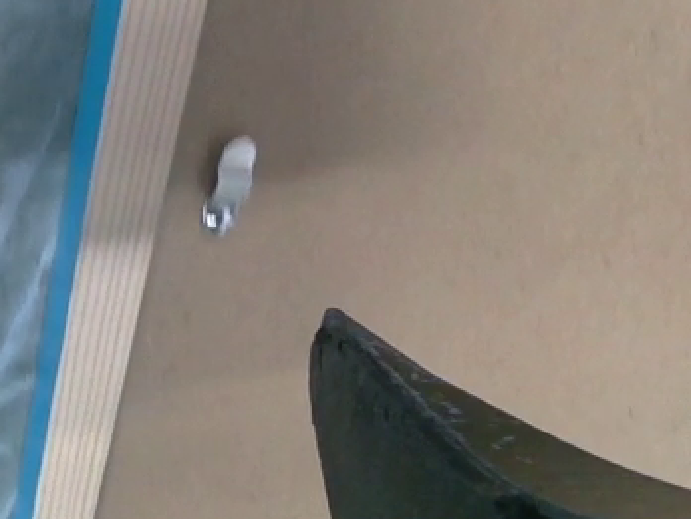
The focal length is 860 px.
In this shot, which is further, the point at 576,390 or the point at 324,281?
the point at 576,390

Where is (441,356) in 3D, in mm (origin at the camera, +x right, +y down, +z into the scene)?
(24, 26, 242)

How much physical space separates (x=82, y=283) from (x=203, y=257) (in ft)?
0.093

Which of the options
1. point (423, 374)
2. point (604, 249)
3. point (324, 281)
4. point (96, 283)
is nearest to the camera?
point (423, 374)

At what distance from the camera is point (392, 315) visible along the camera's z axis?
227mm

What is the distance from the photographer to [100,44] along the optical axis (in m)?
0.158

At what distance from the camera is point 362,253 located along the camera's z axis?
0.695 ft

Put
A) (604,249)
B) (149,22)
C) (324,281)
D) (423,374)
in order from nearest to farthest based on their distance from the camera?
(423,374)
(149,22)
(324,281)
(604,249)

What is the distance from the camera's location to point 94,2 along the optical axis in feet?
0.504

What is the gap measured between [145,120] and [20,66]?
0.092 feet

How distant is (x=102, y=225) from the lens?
179 mm

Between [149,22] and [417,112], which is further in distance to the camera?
[417,112]

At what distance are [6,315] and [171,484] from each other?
0.238ft

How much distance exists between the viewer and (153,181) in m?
0.179

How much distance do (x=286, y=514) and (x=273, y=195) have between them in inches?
4.17

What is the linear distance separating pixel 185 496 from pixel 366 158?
0.105 meters

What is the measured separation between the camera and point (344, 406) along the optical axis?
0.414ft

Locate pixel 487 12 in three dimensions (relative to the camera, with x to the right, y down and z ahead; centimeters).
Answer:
(2.9, -5.3, 19.2)

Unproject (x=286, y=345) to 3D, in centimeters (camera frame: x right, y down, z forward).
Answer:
(-1.5, 2.1, 21.8)

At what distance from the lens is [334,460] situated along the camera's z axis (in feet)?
0.432

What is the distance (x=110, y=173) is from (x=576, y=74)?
0.110 m

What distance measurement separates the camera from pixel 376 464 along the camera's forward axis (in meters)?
0.111

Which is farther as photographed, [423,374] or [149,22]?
[149,22]
